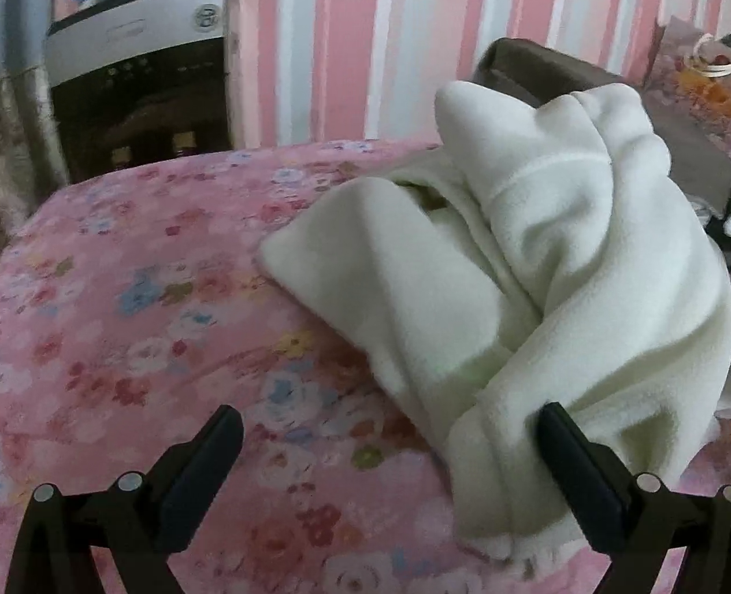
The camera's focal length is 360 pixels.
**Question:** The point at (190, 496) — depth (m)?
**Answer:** Estimated at 0.07 m.

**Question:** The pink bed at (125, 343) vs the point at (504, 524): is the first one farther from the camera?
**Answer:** yes

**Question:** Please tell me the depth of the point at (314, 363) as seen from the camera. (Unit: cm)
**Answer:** It's about 21 cm away.

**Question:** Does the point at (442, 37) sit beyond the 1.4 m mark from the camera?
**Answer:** no

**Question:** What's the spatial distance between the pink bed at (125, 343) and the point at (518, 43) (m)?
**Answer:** About 1.02 m apart.

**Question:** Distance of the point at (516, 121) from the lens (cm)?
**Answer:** Depth: 16 cm.

